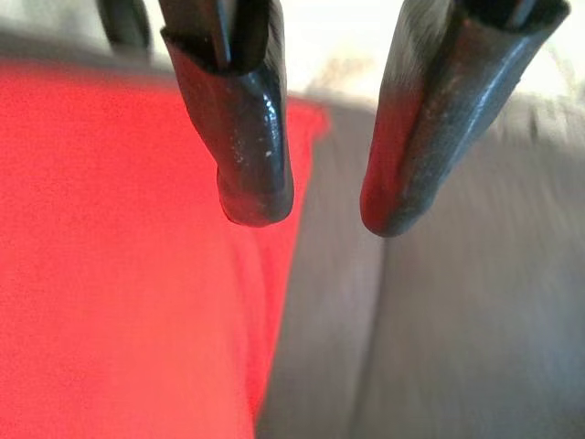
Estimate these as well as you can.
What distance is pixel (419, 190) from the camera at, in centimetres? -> Its depth is about 7.3cm.
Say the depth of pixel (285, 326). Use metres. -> The camera is 0.328m from pixel (285, 326).
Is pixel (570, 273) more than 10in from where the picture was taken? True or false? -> true
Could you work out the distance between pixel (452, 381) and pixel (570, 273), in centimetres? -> Straight line: 19.2cm.
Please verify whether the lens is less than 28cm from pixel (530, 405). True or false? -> false
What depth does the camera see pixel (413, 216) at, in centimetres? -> Somewhere near 8.7cm.
